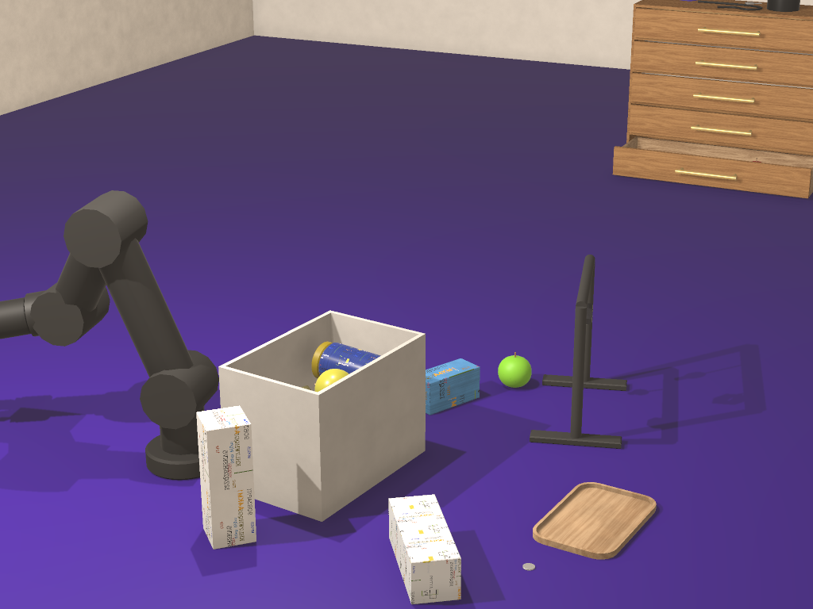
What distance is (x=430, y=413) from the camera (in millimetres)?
2681

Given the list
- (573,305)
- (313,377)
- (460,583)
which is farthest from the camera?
(573,305)

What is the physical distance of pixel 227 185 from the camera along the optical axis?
4.101 metres

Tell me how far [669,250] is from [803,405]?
90.6 cm

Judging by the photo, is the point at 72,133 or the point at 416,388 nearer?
the point at 416,388

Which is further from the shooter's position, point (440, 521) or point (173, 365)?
point (173, 365)

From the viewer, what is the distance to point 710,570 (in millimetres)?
2173

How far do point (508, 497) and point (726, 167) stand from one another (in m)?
1.895

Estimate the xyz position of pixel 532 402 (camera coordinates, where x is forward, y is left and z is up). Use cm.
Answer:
(273.3, -23.5, -18.3)

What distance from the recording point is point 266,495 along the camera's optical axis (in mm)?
2367

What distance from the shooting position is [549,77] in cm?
542.9

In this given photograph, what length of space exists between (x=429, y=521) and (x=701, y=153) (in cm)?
232.9

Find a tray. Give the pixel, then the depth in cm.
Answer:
(595, 520), 230.9 cm

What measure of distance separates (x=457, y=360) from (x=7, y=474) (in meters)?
0.843

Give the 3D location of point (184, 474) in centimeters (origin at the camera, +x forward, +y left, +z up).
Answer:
(244.1, 37.0, -28.4)

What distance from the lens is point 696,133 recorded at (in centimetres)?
415.2

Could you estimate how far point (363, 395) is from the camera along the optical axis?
7.685 feet

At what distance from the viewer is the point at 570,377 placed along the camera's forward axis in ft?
9.218
